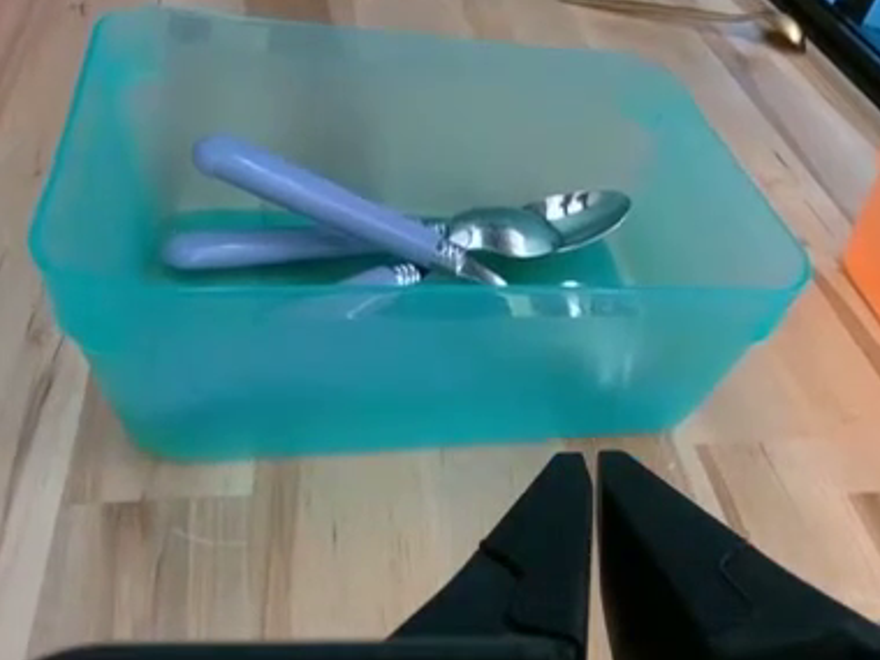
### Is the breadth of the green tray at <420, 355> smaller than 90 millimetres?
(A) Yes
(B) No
B

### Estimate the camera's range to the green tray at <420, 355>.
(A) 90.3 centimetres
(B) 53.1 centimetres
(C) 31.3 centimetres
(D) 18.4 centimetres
D

